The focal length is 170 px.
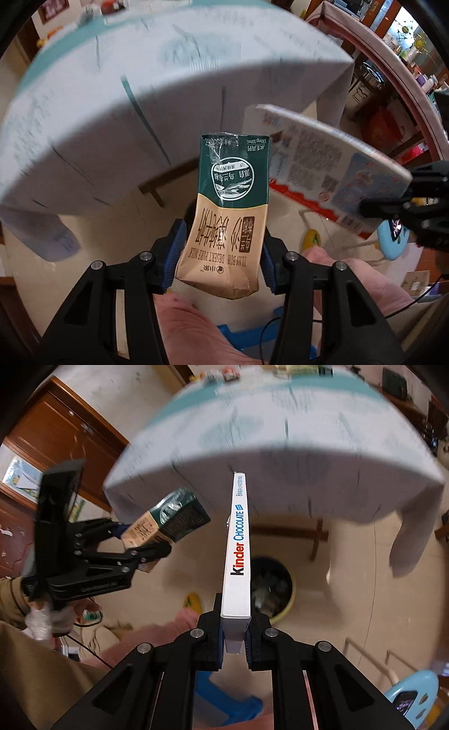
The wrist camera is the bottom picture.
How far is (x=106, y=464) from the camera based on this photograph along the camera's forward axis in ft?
5.114

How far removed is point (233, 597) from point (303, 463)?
0.571ft

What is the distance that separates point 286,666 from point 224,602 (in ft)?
0.133

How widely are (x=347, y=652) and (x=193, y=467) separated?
0.828 m

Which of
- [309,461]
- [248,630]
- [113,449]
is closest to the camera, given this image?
[248,630]

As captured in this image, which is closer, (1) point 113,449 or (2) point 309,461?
(2) point 309,461

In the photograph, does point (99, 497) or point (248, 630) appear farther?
point (99, 497)

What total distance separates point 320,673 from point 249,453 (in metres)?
0.212

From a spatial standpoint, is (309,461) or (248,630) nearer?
(248,630)

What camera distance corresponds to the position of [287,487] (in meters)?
0.217

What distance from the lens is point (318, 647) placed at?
0.218ft

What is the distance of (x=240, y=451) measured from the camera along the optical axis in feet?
0.588

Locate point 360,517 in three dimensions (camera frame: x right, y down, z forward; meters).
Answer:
(0.211, -0.062, 0.221)

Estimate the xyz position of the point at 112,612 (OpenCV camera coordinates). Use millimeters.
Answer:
(-978, 461, 1107)

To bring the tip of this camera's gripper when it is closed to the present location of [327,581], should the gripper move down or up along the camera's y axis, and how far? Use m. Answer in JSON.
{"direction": "down", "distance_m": 0.072}

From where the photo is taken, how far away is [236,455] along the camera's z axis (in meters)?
0.184

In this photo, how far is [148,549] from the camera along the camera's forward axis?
169 mm

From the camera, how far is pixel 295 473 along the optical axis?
187 millimetres

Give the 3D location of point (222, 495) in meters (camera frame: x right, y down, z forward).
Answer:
(-0.017, -0.099, 0.272)

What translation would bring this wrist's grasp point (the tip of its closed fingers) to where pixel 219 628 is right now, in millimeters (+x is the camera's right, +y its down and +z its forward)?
(-8, 2, -43)

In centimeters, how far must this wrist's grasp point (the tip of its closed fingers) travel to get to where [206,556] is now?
81.9

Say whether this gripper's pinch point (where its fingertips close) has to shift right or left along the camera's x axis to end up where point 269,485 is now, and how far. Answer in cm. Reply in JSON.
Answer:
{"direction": "right", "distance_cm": 5.1}

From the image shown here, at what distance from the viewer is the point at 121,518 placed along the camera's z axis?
0.401m

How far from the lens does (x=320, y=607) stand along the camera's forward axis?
63.8 cm

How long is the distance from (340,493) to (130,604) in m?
1.306

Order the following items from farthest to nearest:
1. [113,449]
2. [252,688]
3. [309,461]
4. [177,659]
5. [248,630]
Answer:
[113,449]
[252,688]
[309,461]
[248,630]
[177,659]

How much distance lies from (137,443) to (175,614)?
86.7cm
